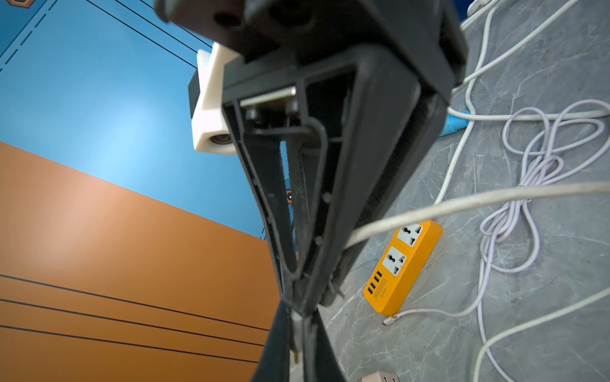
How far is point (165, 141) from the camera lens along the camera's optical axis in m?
0.508

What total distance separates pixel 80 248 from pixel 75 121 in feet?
0.792

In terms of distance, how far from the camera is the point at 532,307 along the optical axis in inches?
8.68

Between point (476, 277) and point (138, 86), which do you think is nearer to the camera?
point (476, 277)

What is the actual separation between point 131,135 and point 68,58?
181mm

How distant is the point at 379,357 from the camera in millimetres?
336

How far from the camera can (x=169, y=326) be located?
0.475 meters

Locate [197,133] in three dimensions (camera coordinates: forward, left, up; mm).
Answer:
(116, 55, 28)

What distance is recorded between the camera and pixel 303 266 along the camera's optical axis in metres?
0.070

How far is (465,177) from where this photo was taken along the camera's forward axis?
1.071ft

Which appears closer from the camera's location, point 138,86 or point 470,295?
point 470,295

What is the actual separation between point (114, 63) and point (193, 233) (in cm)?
39.6

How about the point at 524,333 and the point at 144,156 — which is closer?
the point at 524,333

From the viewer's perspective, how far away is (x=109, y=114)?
465 mm

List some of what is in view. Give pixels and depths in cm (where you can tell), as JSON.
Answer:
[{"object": "cable", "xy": [462, 201]}, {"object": "yellow power strip", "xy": [402, 265], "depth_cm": 32.9}]

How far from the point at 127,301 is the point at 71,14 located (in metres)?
0.580

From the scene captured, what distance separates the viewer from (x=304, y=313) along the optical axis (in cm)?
7.7

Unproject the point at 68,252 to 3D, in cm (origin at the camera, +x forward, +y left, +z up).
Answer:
(41.3, 44.6, -11.9)
